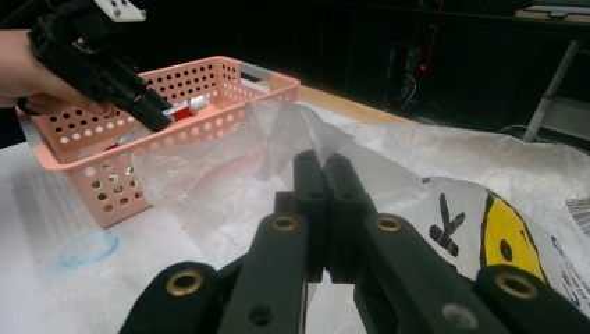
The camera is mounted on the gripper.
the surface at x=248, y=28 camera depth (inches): 51.3
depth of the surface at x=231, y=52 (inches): 50.6
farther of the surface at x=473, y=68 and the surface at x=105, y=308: surface at x=473, y=68
